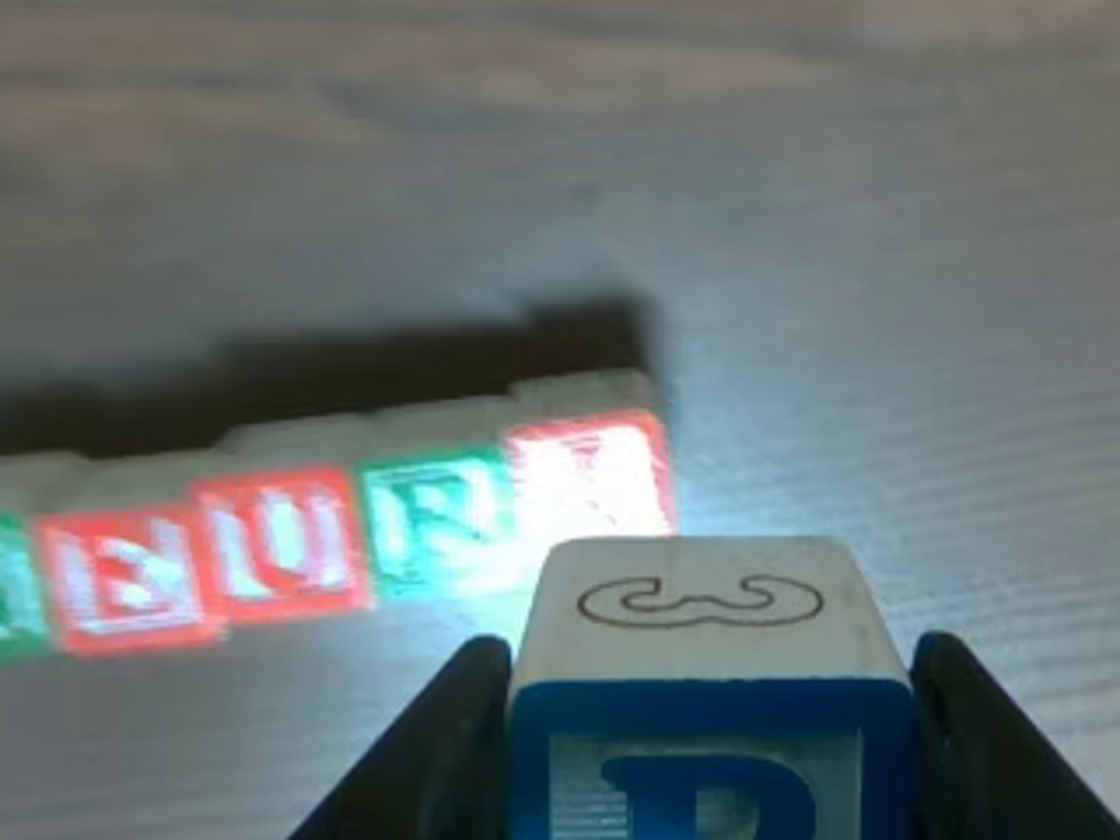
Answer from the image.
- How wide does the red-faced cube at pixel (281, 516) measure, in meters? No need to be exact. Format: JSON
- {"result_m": 0.03}
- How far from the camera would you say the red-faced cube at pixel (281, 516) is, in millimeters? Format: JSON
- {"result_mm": 218}
